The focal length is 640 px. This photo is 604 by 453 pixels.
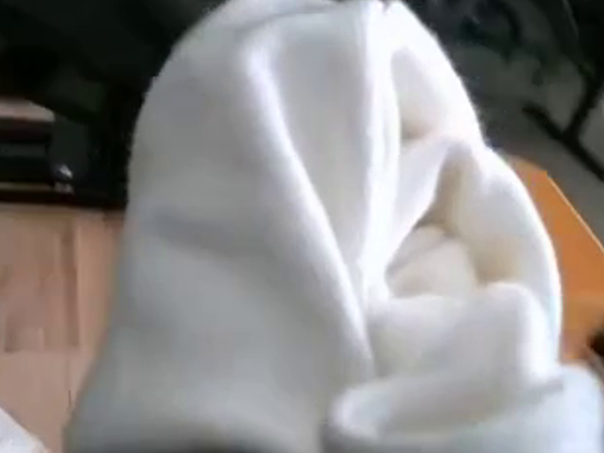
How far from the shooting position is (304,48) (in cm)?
7.9

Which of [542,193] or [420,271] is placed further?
[542,193]

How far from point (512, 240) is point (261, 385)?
41mm

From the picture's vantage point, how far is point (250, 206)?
0.07m

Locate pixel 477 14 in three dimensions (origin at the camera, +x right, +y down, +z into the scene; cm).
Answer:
(95.0, -114.7, 338.7)

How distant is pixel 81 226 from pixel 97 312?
0.09 meters

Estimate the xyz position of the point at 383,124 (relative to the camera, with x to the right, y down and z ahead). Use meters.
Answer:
(0.010, -0.012, 0.077)

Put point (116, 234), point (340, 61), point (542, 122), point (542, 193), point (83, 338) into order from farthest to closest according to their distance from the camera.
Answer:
point (542, 122) > point (542, 193) > point (116, 234) > point (83, 338) > point (340, 61)

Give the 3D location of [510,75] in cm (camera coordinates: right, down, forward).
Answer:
(123.7, -89.6, 371.4)

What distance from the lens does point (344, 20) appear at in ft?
0.26

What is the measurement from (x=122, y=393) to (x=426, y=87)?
0.06 m

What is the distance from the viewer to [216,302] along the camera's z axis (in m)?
0.07

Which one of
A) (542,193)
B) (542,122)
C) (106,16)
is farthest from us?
(542,122)

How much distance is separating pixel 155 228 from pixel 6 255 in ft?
1.39

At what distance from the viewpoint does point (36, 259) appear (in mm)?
456

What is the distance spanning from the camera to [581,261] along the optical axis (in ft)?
1.69

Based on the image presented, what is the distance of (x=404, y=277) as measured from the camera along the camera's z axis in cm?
8.3

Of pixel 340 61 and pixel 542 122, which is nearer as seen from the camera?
pixel 340 61

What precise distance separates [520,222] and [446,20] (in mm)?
3543

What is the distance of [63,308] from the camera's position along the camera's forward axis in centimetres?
42.6

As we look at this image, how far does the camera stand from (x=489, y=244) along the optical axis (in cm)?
8.7

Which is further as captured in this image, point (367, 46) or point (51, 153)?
point (51, 153)

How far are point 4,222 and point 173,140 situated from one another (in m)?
0.45
